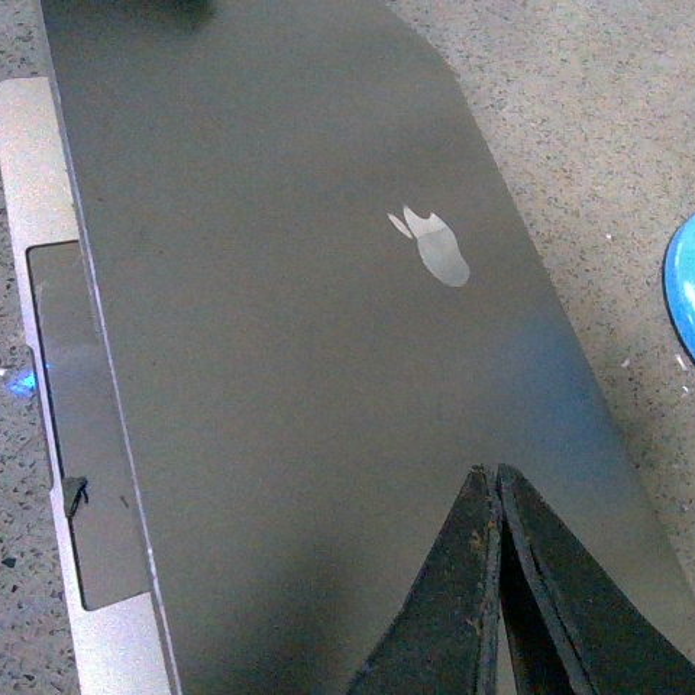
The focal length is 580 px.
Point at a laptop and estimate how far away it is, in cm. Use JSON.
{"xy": [246, 517], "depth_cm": 12.8}
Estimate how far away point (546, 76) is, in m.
0.356
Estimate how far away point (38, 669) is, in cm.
17.7
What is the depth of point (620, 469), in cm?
25.3
